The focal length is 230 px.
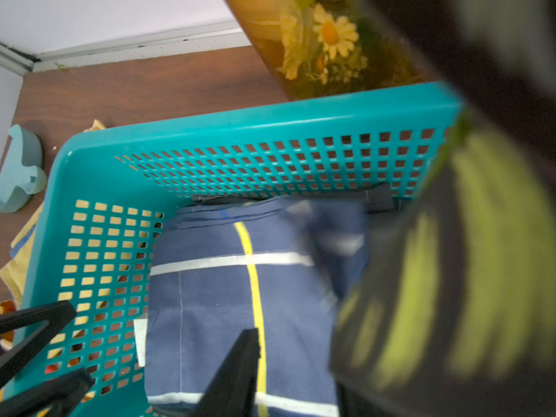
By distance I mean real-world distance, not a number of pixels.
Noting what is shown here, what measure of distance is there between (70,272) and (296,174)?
21.6 centimetres

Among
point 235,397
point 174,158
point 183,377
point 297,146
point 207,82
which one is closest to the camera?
point 235,397

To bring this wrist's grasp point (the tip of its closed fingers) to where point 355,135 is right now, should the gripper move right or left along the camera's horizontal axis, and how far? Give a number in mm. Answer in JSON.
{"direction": "right", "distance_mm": 44}

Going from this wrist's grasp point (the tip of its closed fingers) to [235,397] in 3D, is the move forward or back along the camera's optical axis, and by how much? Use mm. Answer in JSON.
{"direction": "back", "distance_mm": 21}

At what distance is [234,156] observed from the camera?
0.563ft

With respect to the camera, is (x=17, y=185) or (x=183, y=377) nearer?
(x=183, y=377)

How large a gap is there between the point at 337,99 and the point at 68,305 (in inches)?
9.57

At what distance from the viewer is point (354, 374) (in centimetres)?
7.2

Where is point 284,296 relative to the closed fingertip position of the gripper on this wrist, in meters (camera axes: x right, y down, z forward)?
(0.004, 0.016, 0.097)

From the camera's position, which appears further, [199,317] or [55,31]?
[55,31]

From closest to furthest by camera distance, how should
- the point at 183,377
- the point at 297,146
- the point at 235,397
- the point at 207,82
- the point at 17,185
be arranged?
1. the point at 235,397
2. the point at 297,146
3. the point at 183,377
4. the point at 207,82
5. the point at 17,185

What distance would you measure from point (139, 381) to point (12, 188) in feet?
1.148

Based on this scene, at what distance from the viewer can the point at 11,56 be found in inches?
16.96

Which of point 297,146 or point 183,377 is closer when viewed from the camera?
point 297,146

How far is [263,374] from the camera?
7.48 inches

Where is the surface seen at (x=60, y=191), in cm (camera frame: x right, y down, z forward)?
(-18.4, -1.3, 19.9)

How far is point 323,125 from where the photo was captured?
133mm

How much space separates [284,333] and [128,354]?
184 mm

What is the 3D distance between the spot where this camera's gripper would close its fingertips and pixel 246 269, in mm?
114

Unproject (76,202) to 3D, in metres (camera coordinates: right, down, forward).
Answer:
(-0.180, -0.005, 0.209)

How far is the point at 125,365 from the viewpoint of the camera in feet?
0.811

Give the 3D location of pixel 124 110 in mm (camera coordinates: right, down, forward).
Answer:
(-232, -139, 356)

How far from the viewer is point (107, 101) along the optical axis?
37.1 centimetres

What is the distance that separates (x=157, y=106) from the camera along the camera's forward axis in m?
0.335

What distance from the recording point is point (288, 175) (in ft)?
0.613

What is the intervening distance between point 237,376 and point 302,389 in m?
0.133
